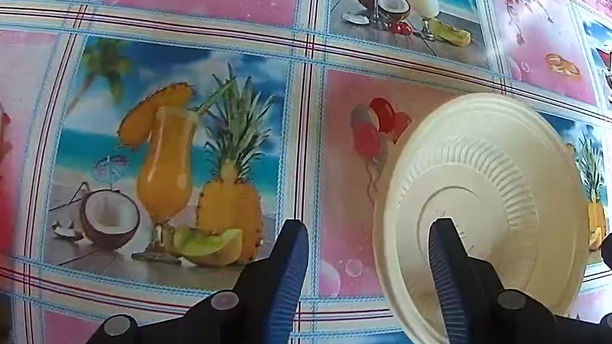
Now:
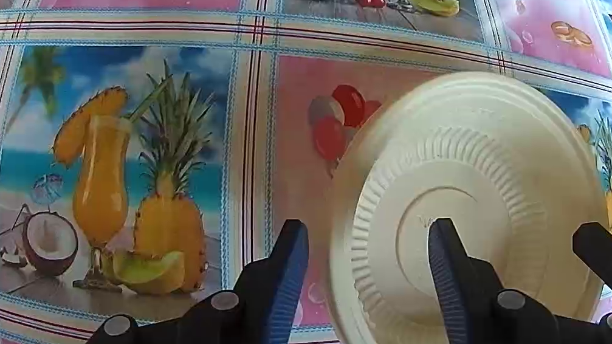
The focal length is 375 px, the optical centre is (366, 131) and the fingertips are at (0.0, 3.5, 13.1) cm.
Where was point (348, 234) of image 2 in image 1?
[382, 220]
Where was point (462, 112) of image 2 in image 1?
[475, 126]
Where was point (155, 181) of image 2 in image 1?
[219, 167]
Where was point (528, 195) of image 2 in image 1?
[524, 200]
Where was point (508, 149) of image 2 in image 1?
[510, 159]
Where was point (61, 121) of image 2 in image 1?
[127, 107]
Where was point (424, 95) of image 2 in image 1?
[446, 111]
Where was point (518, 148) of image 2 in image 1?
[517, 159]
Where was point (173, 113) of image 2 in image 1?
[237, 110]
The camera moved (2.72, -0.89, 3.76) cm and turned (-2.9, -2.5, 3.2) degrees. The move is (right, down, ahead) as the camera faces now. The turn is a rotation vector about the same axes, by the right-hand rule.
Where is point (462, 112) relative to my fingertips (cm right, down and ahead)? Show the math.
Same point in image 1: (475, 126)
Lens distortion: too large to triangulate
Depth ≈ 16.6 cm
Right of the camera = (x - centre x) × depth / focal length = (462 - 366) × 16.6 / 375 = 4.2 cm
Down from the camera = (y - centre y) × depth / focal length = (112 - 131) × 16.6 / 375 = -0.8 cm
From the fingertips = (right, down, depth) - fingertips = (4.2, -0.8, 16.6) - (0.0, 3.5, 13.1) = (4.2, -4.3, 3.5) cm
Between the fingers? no
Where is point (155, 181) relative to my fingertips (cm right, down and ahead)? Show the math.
Same point in image 1: (219, 167)
Lens distortion: too large to triangulate
Depth ≈ 14.5 cm
Right of the camera ≈ -9.3 cm
Down from the camera ≈ 2.2 cm
From the fingertips = (right, down, depth) - fingertips = (-9.3, 2.2, 14.5) - (0.0, 3.5, 13.1) = (-9.3, -1.3, 1.4) cm
Between the fingers? no
